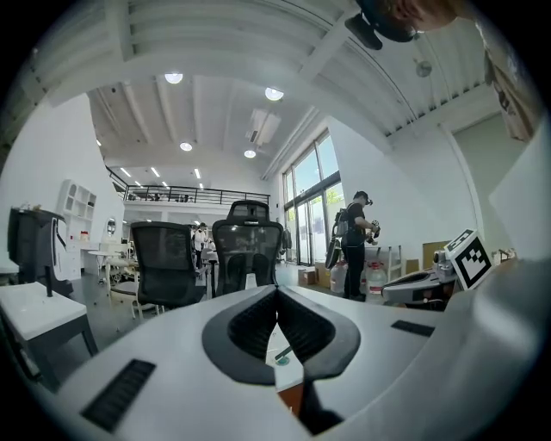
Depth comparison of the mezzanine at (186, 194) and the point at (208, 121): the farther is the mezzanine at (186, 194).
